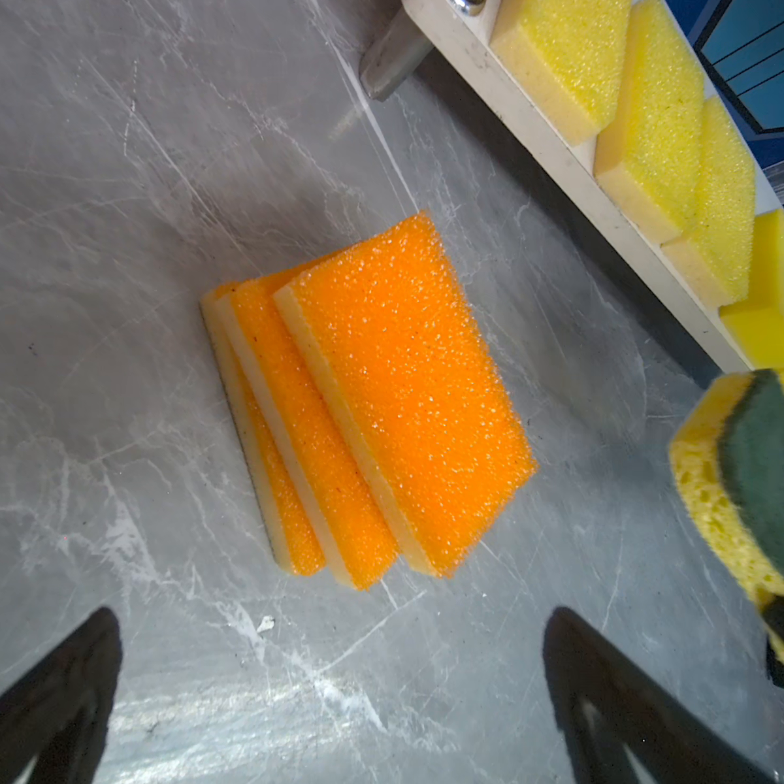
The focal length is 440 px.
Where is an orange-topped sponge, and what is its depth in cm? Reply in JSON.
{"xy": [378, 317], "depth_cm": 15.7}
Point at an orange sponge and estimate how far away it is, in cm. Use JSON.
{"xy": [295, 548], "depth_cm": 17.9}
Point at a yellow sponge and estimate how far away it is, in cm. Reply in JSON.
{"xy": [556, 42], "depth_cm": 19.8}
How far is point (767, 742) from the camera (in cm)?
43.7
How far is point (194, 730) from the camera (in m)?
0.17
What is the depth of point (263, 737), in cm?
18.5
